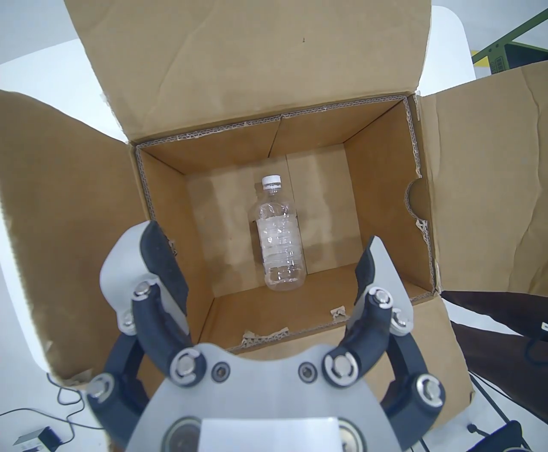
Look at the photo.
Tell me the distance from the viewpoint to pixel (440, 287). (Unit: centimeters) -> 23.6
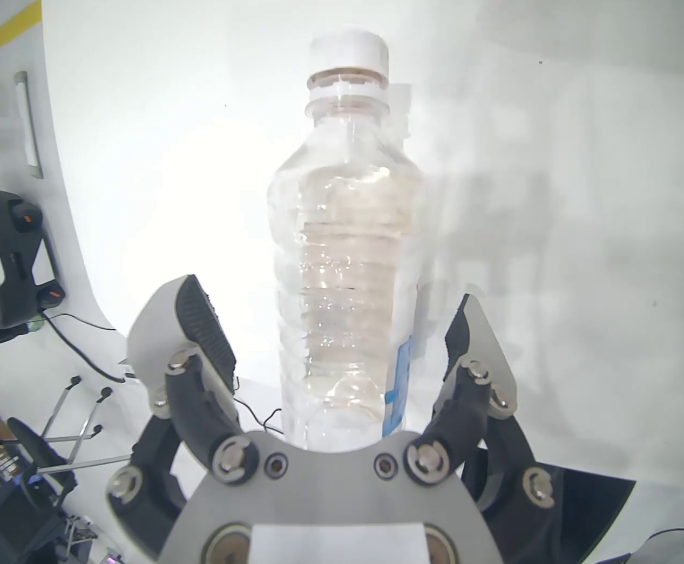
Tell me the distance from the viewpoint to pixel (525, 58). (Unit: centimeters) -> 10.0
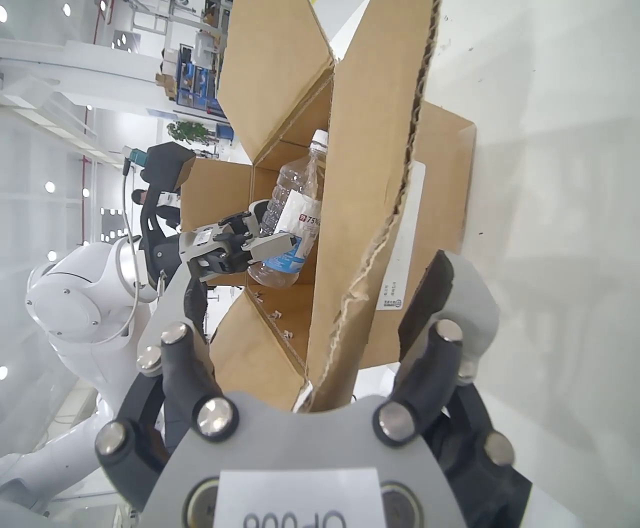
Tell me the distance from the viewpoint to pixel (216, 239). (Unit: centimeters) -> 24.8
